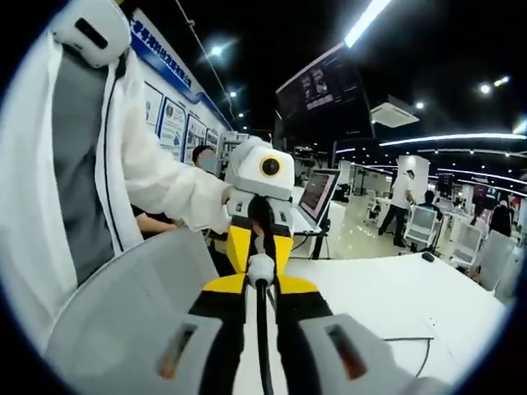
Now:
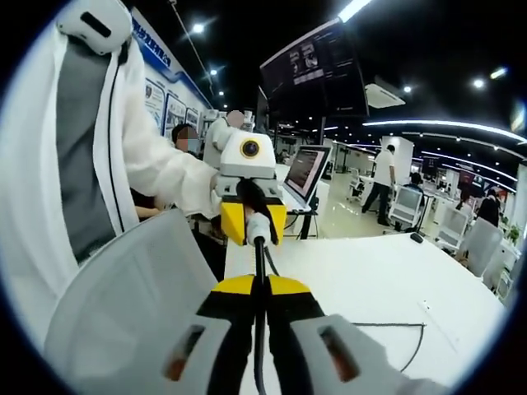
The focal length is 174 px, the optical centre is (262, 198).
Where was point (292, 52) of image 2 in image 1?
[304, 77]
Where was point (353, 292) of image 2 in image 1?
[358, 310]
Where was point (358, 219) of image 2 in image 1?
[375, 241]
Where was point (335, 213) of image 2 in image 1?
[352, 236]
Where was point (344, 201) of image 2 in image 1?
[361, 223]
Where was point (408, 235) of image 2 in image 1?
[420, 255]
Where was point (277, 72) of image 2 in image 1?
[292, 98]
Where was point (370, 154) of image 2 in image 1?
[387, 175]
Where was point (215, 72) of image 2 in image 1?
[234, 94]
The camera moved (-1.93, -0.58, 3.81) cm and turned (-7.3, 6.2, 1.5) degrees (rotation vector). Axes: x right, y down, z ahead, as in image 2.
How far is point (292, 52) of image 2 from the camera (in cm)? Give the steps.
Same point in image 1: (304, 77)
Lens distortion: too large to triangulate
Depth by eye ≈ 53.3 cm
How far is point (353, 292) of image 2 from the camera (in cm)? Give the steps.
Same point in image 1: (358, 310)
Lens distortion: too large to triangulate
Depth by eye ≈ 40.0 cm
